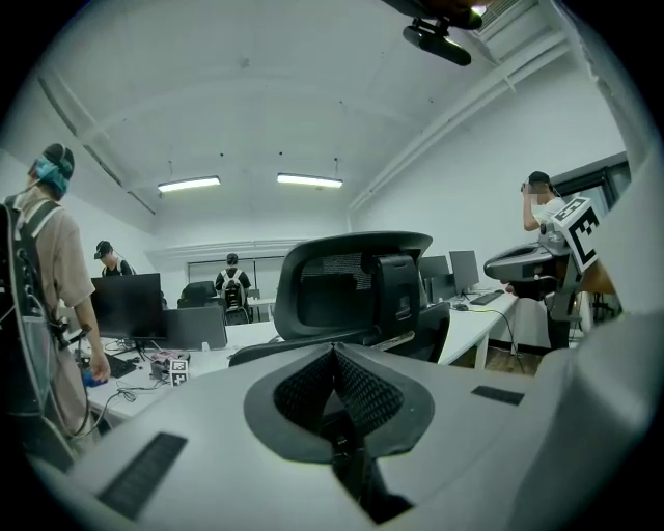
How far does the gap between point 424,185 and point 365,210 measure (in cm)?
176.6

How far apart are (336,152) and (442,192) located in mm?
2037

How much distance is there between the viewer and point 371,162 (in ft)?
9.701

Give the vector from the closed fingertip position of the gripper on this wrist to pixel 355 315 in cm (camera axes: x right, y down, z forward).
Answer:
(3.1, 2.8, 13.8)

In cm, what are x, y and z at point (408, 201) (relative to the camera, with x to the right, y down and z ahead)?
(142.2, -119.4, 261.8)

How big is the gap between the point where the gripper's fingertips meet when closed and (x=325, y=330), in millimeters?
146

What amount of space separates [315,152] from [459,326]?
10.864 ft

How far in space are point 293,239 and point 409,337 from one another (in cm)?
370.6

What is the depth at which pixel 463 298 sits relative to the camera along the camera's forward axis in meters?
1.239

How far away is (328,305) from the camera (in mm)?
255

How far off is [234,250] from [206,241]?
73.1 centimetres

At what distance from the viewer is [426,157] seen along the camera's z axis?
6.836 feet

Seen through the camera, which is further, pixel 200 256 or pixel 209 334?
pixel 200 256

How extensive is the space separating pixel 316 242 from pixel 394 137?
10.916 ft

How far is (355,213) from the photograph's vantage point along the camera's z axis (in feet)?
13.755

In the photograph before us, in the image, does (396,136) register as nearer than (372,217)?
Yes

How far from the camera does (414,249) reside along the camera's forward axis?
0.866ft

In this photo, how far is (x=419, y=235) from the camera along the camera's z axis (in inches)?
8.84

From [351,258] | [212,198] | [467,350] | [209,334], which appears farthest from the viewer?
[212,198]

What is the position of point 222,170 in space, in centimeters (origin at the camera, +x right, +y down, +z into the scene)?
(-219.5, -193.2, 250.4)

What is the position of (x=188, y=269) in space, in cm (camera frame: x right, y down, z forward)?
(-353.4, 7.6, 308.8)

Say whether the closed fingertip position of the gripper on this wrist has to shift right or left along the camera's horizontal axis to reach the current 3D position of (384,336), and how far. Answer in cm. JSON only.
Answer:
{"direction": "right", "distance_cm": 6.6}

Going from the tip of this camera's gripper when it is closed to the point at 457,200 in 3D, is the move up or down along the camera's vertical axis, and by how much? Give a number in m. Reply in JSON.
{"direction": "up", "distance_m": 0.981}

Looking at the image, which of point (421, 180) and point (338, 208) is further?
point (338, 208)

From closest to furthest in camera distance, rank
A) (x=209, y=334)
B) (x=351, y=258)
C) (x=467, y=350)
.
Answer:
(x=351, y=258), (x=467, y=350), (x=209, y=334)

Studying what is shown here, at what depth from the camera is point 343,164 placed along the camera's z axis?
2985mm

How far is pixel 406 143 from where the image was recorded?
2400mm
